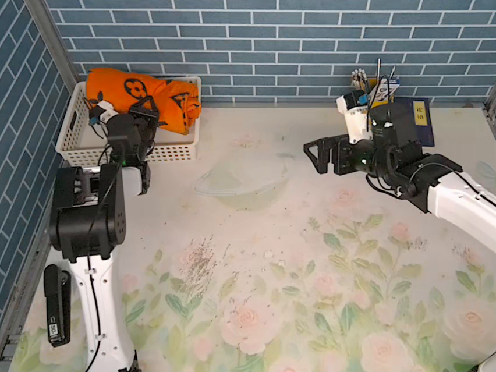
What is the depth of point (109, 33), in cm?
108.2
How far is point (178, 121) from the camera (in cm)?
101.0
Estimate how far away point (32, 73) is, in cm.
101.0
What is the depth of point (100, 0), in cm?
100.8
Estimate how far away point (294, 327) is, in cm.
84.6
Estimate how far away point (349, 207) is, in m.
1.027
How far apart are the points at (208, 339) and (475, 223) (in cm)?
55.4
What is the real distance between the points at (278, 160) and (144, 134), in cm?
34.8
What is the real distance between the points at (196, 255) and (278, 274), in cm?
18.5
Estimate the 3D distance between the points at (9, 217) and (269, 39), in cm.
71.7
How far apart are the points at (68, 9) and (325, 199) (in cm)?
76.8
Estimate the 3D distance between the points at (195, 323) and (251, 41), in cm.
67.8
